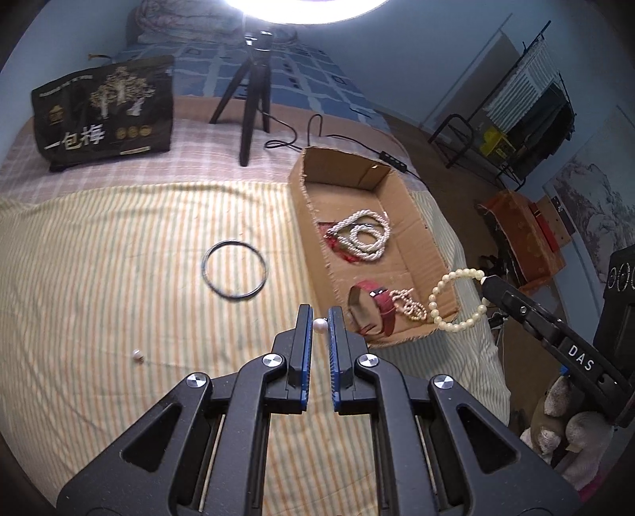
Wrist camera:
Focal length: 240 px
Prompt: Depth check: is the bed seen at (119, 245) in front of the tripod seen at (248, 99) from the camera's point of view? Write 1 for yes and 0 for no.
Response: 1

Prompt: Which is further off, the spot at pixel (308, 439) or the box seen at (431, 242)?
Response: The box seen at (431, 242).

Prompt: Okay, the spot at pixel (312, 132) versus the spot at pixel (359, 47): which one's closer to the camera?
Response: The spot at pixel (312, 132).

